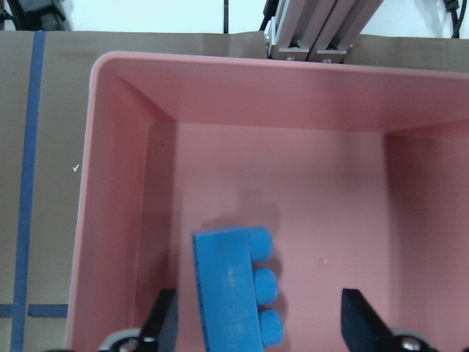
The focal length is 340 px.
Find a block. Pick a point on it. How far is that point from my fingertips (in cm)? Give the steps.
Where the fingertips would meet: pixel (262, 299), depth: about 16.0 cm
Block: pixel (231, 289), depth: about 24.7 cm
Ahead = object depth - fingertip depth = 24.7 - 16.0 = 8.7 cm
Right of the fingertips: about -1.6 cm
Down from the fingertips: about 2.4 cm
Distance = sqrt(ahead^2 + right^2 + down^2) = sqrt(8.7^2 + (-1.6)^2 + 2.4^2) = 9.2 cm
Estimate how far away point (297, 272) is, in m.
0.282
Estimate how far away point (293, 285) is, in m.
0.281
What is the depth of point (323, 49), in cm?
28.2
